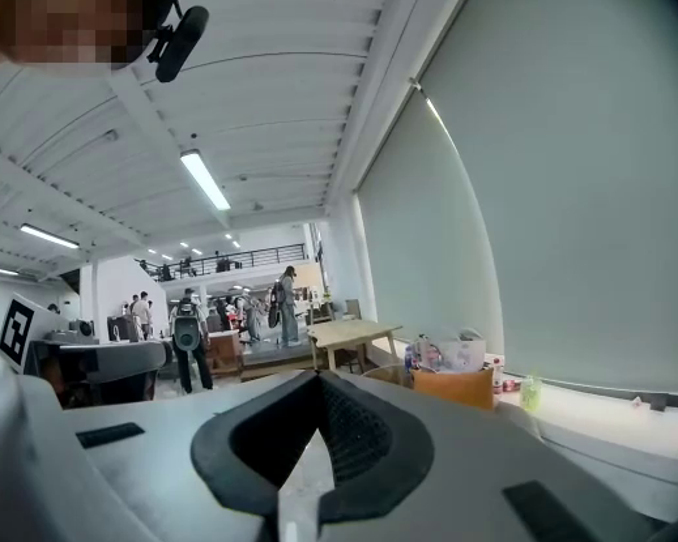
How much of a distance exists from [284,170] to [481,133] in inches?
92.21

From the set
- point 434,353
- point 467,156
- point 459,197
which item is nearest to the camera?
point 467,156

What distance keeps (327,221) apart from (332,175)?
1152mm

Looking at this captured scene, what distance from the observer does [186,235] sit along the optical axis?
124.53 inches

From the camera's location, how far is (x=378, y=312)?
2792 millimetres

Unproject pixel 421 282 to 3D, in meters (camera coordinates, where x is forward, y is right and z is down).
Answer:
(1.790, 0.769, 0.108)

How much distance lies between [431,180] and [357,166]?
1207mm

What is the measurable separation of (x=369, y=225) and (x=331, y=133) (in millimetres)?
1250

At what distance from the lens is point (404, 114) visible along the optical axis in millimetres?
1451

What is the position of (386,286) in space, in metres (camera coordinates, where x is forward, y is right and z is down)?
(2.470, 0.595, 0.196)

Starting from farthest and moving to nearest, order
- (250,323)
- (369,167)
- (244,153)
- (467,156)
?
(250,323) > (369,167) > (244,153) > (467,156)

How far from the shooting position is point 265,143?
75.18 inches

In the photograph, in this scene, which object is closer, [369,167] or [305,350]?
[369,167]

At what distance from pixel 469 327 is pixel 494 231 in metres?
0.700

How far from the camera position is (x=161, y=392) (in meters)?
2.071

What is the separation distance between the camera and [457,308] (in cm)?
139.2

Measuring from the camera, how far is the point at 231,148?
1.814 metres

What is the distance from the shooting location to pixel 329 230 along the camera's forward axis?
392.9cm

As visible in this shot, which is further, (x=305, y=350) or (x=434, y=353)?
(x=305, y=350)

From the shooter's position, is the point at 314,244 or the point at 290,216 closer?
the point at 290,216

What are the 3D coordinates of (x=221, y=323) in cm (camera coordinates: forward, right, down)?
(356.2, -240.5, 108.4)

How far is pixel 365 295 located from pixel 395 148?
181.5cm

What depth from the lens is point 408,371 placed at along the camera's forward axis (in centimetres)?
132.6
